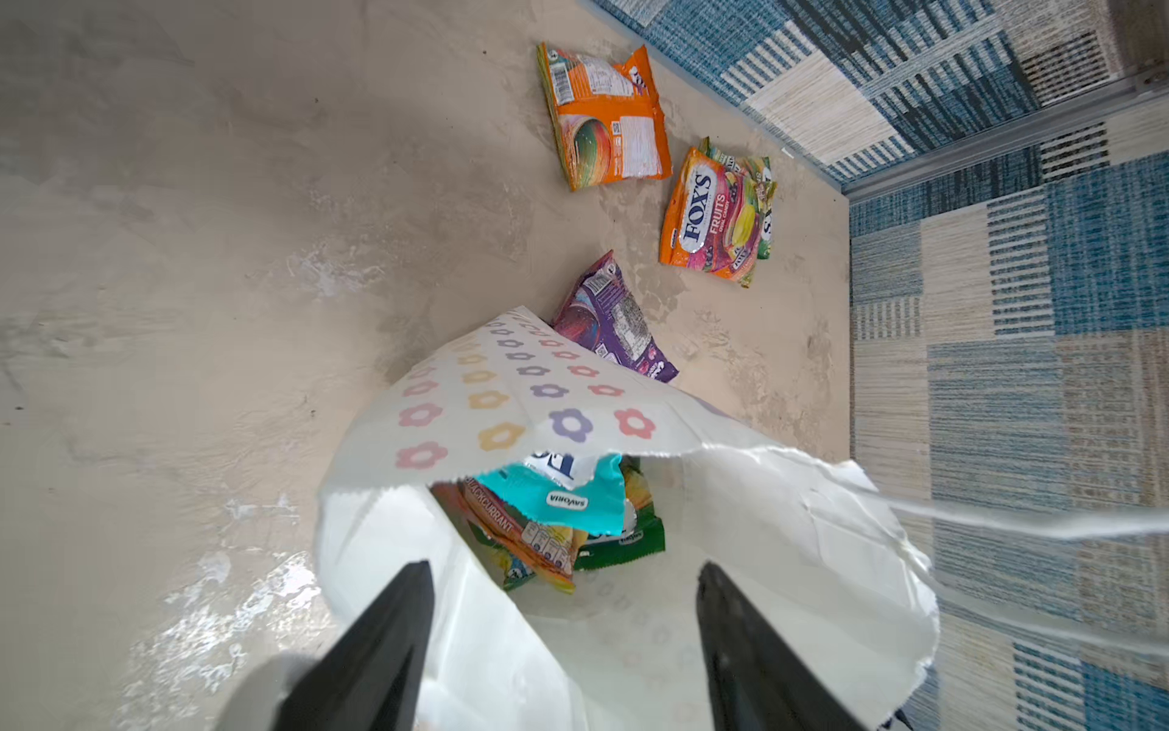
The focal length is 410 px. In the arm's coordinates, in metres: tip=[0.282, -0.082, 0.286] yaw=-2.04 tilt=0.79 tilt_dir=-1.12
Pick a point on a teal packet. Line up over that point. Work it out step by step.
Teal packet: pixel (590, 506)
Spot straight below the gripper: (375, 465)
Error right in the picture ≈ 0.085 m
Error up in the picture ≈ -0.011 m
Picture right, in the arm's axes = (cos(yaw), sin(yaw)) = (cos(-2.04), sin(-2.04)) = (-0.452, -0.892)
Picture up, in the arm's axes = (-sin(yaw), cos(yaw)) = (0.892, -0.452)
Move = error right × picture right + error up × picture up = 0.085 × (-0.452, -0.892) + (-0.011) × (0.892, -0.452) = (-0.048, -0.071) m
Target = tip + move = (0.282, -0.082) + (-0.048, -0.071) = (0.234, -0.153) m
Length of the move = √((-0.048)² + (-0.071)²) = 0.086 m
Lined up to begin with (within 0.02 m)? 0.086 ≥ 0.02, so no
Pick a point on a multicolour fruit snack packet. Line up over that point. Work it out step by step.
Multicolour fruit snack packet: pixel (603, 100)
Spot straight below the gripper: (375, 465)
Error right in the picture ≈ 0.194 m
Error up in the picture ≈ 0.339 m
Picture right, in the arm's axes = (cos(yaw), sin(yaw)) = (cos(-2.04), sin(-2.04)) = (-0.452, -0.892)
Picture up, in the arm's axes = (-sin(yaw), cos(yaw)) = (0.892, -0.452)
Move = error right × picture right + error up × picture up = 0.194 × (-0.452, -0.892) + 0.339 × (0.892, -0.452) = (0.215, -0.326) m
Target = tip + move = (0.282, -0.082) + (0.215, -0.326) = (0.497, -0.408) m
Length of the move = √(0.215² + (-0.326)²) = 0.391 m
Lined up to begin with (within 0.02 m)? 0.391 ≥ 0.02, so no
